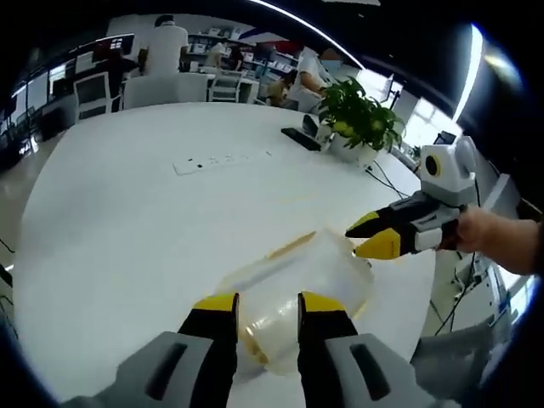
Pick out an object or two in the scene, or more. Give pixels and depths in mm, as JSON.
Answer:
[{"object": "round white worktop", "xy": [127, 221], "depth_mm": 219}]

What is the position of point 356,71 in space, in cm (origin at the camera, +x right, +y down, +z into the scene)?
(301.3, -477.3, 425.0)

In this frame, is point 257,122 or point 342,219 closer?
point 342,219

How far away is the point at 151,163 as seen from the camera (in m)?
0.33

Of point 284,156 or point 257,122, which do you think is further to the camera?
point 257,122

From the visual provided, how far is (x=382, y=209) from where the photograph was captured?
0.20 metres

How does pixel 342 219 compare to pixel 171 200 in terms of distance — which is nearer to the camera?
pixel 171 200

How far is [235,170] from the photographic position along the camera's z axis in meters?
0.39

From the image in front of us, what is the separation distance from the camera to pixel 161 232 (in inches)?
9.06

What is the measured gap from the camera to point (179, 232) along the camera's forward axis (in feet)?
0.79

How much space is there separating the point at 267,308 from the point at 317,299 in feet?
0.44

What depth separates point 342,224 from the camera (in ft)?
1.21

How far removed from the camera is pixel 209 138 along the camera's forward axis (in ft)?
1.56

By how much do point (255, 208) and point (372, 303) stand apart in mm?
274

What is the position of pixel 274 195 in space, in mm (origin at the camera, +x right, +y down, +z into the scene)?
(12, -30, 366)

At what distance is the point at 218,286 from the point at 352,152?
0.66 metres

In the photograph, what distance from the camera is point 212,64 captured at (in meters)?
3.10

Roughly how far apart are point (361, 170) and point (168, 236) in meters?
0.71
